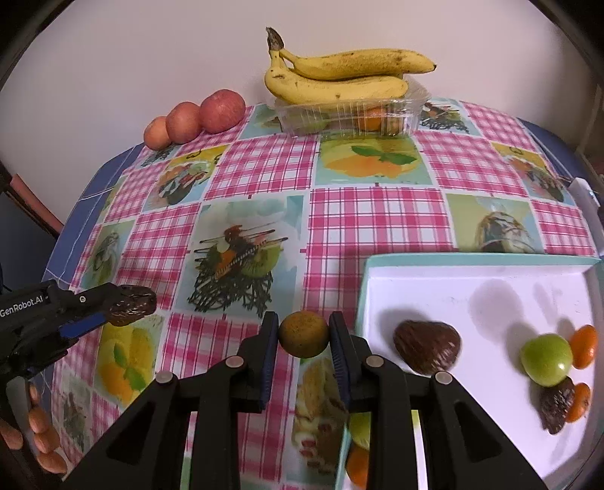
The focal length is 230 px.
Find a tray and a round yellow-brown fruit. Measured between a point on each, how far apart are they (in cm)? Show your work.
Tray: pixel (429, 293), depth: about 14.9 cm
Round yellow-brown fruit: pixel (302, 330), depth: about 10.7 cm
Offset across the image: about 9.3 cm
Depth offset = 14.9 - 10.7 = 4.2 cm
Straight-line distance = sqrt(offset across the image^2 + depth offset^2) = sqrt(9.3^2 + 4.2^2) = 10.2 cm
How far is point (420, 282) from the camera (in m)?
0.154
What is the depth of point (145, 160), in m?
0.366
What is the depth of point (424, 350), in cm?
11.1
